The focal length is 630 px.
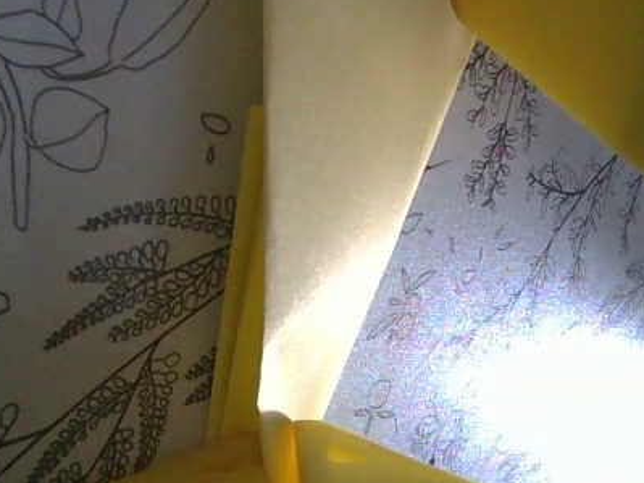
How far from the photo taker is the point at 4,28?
0.194 ft

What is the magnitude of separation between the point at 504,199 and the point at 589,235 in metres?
0.045

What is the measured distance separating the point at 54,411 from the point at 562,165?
0.399ft

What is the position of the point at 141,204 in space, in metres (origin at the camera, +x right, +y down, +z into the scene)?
(-0.022, -0.004, 0.074)

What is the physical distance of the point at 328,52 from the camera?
0.085m

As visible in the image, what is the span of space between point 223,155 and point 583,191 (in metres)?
0.109

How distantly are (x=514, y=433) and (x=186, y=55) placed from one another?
12.2cm

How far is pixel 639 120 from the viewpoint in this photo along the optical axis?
0.066 m

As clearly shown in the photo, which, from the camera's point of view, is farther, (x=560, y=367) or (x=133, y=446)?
(x=560, y=367)

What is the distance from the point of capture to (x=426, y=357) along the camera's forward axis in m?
0.123

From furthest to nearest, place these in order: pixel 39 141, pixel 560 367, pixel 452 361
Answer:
1. pixel 560 367
2. pixel 452 361
3. pixel 39 141

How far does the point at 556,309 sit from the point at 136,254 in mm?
117

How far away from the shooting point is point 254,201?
0.085m

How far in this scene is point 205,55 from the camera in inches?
3.00

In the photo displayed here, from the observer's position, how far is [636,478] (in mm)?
228

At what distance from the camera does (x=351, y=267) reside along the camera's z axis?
9.9cm

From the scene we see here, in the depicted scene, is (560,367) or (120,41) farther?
(560,367)

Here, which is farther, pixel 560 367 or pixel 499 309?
pixel 560 367

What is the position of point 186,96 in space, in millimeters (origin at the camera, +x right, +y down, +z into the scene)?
(-17, -18, 75)

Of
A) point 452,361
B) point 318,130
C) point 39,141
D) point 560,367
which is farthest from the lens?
point 560,367

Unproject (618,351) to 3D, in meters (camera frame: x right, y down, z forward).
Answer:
(0.088, 0.032, 0.195)

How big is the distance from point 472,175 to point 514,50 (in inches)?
1.78

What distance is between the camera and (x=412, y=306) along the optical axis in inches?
4.58
